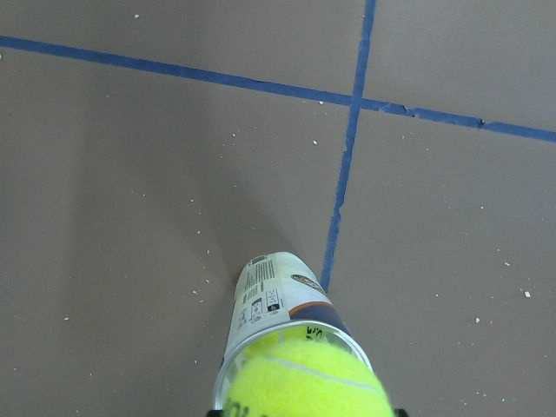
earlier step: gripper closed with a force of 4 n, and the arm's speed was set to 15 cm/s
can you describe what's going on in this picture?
the camera is looking down at a grey tiled floor with blue lines between the tiles. near the bottom there's a bright yellow-green ball at the open end of a mostly white cylindrical container with printing on its side. a few small white specks are scattered over the floor.
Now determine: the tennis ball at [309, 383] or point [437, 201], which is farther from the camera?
Looks like point [437, 201].
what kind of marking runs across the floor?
there are blue lines crossing between the dark grey tiles.
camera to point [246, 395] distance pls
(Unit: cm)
14.5cm.
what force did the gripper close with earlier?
it closed with a force of 4 n.
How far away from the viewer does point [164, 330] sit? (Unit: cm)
The camera is 39.4cm from point [164, 330].
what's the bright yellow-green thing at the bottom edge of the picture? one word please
ball
